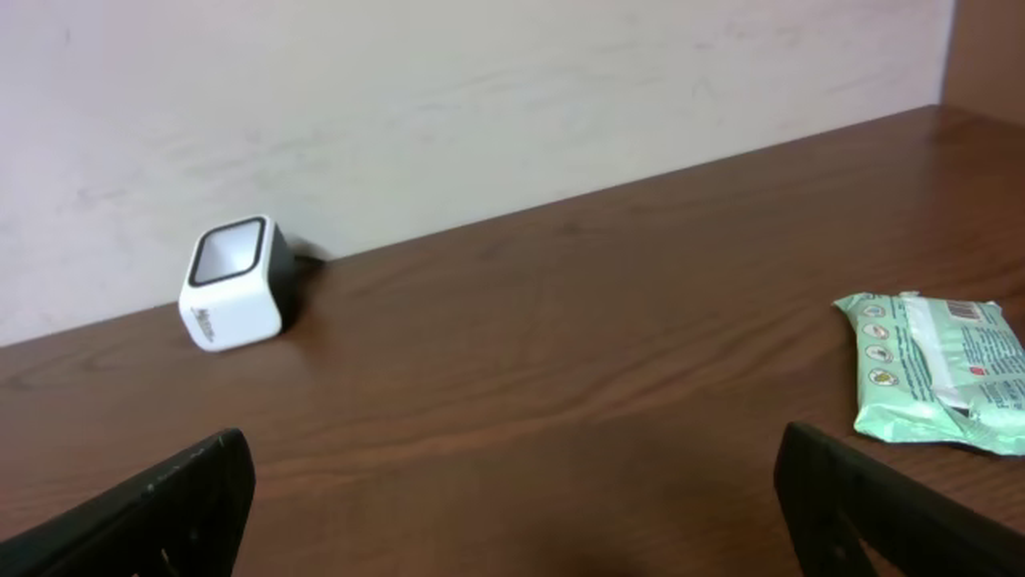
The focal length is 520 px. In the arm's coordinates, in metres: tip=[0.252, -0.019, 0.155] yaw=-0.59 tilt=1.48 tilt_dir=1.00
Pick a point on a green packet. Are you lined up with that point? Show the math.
Green packet: pixel (940, 355)
Where the gripper would land if lowered vertically: below the image
Offset right in the image ≈ 0.199 m
Offset up in the image ≈ 0.155 m
Image right, in the arm's axes = (cos(yaw), sin(yaw)) = (cos(-0.59), sin(-0.59)) = (0.831, -0.556)
Image up, in the arm's axes = (-sin(yaw), cos(yaw)) = (0.556, 0.831)
Move = offset right · image right + offset up · image up = 0.199 · (0.831, -0.556) + 0.155 · (0.556, 0.831) = (0.252, 0.018) m
Target = tip + move = (0.252, -0.019) + (0.252, 0.018) = (0.504, -0.001) m
Distance to move = √(0.252² + 0.018²) = 0.253 m
Lined up (within 0.02 m)? 0.253 ≥ 0.02, so no
